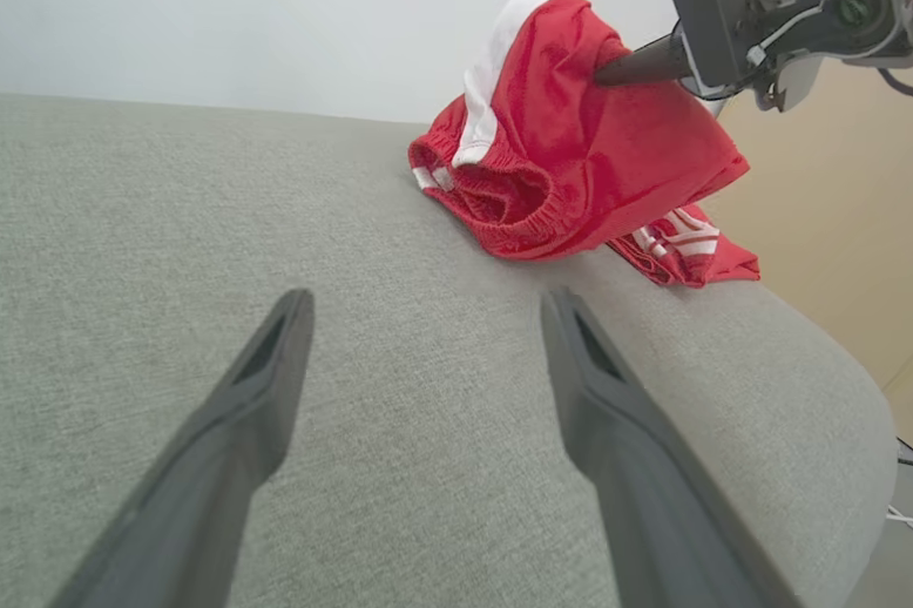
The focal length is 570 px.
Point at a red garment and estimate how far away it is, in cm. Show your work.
Pixel: (556, 159)
Edge pixels: (482, 246), (627, 86)
Apparent size = √((627 − 482)² + (246 − 86)²) = 216 px
Physical size ≈ 12.5 cm
Depth = focal length × physical size ÷ apparent size = 570 × 12.5 ÷ 216 = 33.0 cm
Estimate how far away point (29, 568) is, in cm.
13.4
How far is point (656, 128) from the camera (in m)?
0.326
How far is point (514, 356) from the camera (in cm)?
27.5
